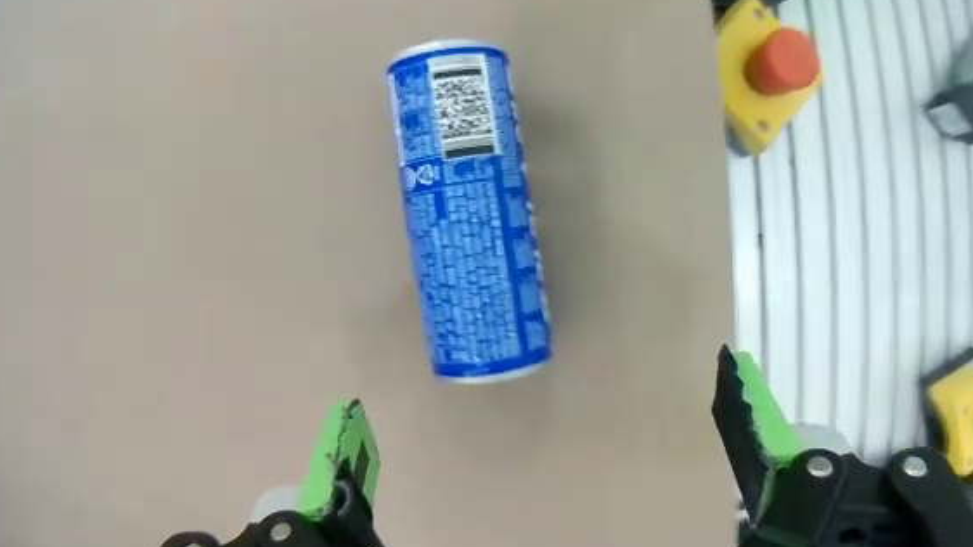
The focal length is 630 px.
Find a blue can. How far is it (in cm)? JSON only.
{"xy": [463, 172], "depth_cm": 23.4}
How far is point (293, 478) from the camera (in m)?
0.284
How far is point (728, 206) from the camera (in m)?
0.289
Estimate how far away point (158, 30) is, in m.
0.282
